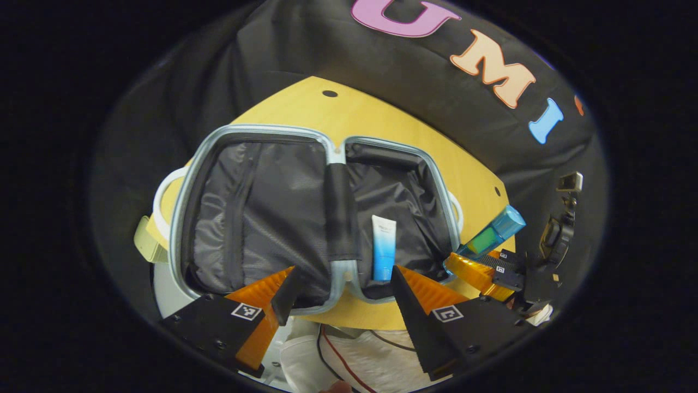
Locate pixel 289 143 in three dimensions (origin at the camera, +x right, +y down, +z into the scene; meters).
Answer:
(-0.099, -0.109, 0.269)

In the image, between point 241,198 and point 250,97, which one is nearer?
point 241,198

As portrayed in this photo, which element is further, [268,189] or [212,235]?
[268,189]

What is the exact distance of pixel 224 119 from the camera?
0.60 metres

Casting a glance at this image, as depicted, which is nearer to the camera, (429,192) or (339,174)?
(339,174)

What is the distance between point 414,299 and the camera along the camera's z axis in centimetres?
8.3

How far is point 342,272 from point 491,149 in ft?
2.71

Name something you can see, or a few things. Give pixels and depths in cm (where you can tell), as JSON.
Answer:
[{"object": "blue bottle", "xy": [491, 234]}, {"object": "wooden table", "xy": [381, 114], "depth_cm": 51.6}, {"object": "white-and-blue tube", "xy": [383, 254], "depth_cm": 25.6}, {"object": "suitcase", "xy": [256, 218], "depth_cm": 19.8}]

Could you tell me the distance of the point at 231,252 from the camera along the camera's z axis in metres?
0.17

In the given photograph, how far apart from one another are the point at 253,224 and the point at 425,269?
0.29m

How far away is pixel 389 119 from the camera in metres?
0.52

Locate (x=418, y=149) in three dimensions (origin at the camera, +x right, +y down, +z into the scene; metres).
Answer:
(0.158, -0.129, 0.356)

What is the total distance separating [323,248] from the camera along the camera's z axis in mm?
207

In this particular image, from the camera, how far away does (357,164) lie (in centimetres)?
34.6

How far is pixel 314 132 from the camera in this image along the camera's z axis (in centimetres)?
27.3

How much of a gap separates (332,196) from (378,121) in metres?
0.39

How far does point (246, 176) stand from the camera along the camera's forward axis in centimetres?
22.8

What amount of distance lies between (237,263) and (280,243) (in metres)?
0.06
